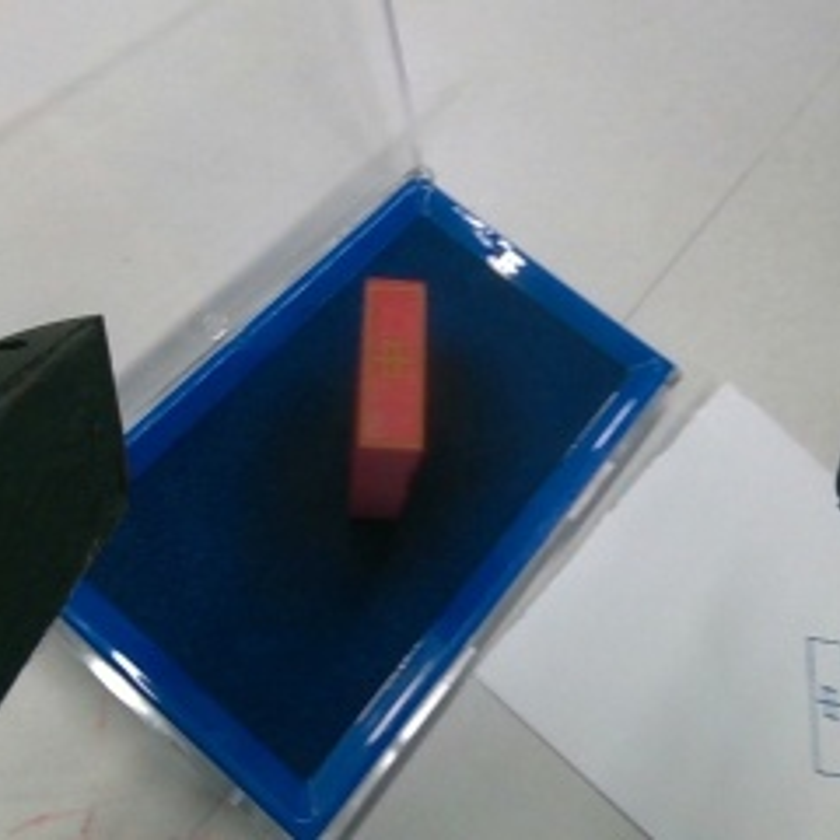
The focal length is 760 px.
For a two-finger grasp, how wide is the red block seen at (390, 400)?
Roughly 12mm.
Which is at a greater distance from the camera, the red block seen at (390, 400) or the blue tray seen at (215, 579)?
The blue tray lies farther out.
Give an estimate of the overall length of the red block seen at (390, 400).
48mm, roughly.
